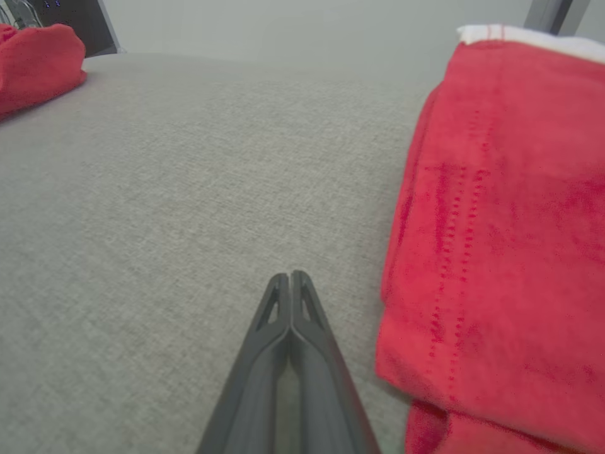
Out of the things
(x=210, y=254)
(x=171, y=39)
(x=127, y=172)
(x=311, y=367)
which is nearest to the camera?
(x=311, y=367)

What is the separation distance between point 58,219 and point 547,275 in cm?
18.3

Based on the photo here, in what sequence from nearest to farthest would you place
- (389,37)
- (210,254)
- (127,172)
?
(210,254) < (127,172) < (389,37)

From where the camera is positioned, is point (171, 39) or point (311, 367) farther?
point (171, 39)

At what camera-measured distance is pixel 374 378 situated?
0.271 feet

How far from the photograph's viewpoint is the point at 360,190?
143 mm

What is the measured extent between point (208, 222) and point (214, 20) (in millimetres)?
726

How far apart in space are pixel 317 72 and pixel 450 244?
0.242 m

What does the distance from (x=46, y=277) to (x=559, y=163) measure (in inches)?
6.84

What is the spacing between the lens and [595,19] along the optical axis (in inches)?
15.51

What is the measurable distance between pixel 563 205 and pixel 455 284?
0.032 metres

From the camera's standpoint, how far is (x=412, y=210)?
0.088 meters

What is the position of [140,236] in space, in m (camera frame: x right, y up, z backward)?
(-0.069, -0.004, -0.128)

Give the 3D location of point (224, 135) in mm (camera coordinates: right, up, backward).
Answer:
(-47, 54, -188)

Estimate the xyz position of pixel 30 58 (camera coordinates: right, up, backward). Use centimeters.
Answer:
(-21.7, 13.6, -23.8)

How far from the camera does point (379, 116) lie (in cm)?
20.0

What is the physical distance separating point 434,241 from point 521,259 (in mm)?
19

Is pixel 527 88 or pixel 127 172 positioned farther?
pixel 127 172

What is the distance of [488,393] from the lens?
0.214ft

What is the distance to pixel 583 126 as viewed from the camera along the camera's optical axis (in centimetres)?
8.9

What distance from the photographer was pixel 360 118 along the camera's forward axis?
0.651 ft

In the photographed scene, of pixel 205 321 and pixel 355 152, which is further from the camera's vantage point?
pixel 355 152

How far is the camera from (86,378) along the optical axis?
0.086m
